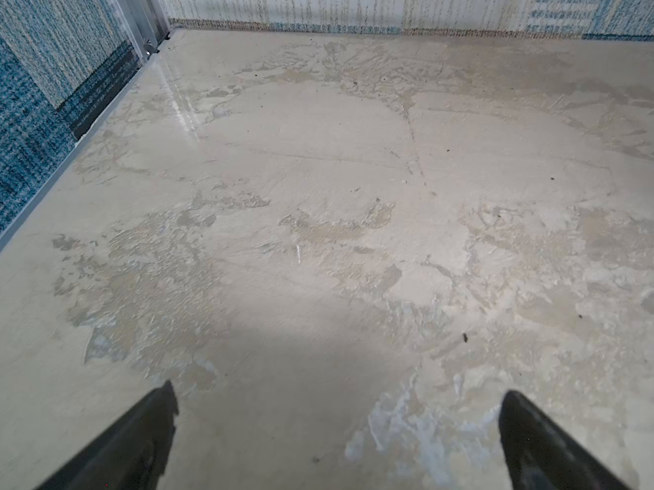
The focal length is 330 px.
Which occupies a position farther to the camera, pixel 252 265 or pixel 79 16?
pixel 79 16

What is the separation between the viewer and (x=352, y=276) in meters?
0.190

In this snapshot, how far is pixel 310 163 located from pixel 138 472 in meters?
0.194

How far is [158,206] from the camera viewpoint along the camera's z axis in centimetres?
22.5

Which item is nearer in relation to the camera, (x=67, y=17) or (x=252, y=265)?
(x=252, y=265)

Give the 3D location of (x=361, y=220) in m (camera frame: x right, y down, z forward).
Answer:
(0.022, -0.015, 0.210)

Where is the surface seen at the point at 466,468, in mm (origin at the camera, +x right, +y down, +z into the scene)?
(58, 86, 141)

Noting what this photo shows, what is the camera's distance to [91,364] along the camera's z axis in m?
0.173

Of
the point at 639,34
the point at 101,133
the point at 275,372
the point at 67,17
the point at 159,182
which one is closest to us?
the point at 275,372

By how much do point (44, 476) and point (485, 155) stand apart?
293mm

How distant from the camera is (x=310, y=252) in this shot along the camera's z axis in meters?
0.200

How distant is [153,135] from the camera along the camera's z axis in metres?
0.266

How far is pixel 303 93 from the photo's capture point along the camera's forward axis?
0.948 feet

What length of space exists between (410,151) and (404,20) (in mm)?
209

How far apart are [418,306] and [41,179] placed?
0.338m

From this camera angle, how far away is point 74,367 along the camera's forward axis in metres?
0.172

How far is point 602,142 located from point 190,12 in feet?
1.437

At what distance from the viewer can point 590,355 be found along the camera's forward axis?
161 mm

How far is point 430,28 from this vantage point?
0.357 meters

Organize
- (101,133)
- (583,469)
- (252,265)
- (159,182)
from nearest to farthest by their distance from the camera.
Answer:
(583,469) → (252,265) → (159,182) → (101,133)

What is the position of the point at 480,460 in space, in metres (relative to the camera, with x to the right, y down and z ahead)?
(0.064, 0.084, 0.142)

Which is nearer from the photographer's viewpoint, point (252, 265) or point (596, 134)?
point (252, 265)

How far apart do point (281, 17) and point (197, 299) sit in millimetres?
331
